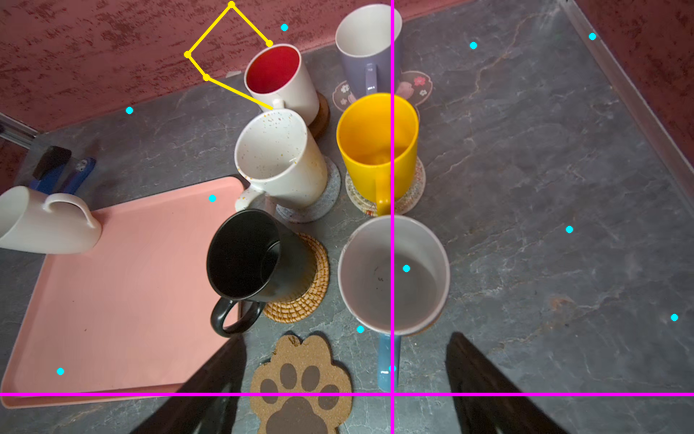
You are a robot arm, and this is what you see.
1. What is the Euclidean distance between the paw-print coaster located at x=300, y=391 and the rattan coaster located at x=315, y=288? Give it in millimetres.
101 mm
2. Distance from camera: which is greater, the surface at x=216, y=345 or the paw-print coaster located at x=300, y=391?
The surface at x=216, y=345
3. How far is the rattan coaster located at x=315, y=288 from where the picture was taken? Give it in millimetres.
302 mm
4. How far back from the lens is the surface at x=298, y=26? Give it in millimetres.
452 mm
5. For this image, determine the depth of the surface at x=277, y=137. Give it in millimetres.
320 mm
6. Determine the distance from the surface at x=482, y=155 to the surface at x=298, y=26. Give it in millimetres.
390 mm
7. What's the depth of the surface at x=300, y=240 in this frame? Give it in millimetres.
283 mm
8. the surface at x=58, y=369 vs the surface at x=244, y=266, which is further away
The surface at x=58, y=369
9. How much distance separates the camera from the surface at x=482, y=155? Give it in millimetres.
314 mm
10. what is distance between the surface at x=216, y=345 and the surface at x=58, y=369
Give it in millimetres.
259 mm
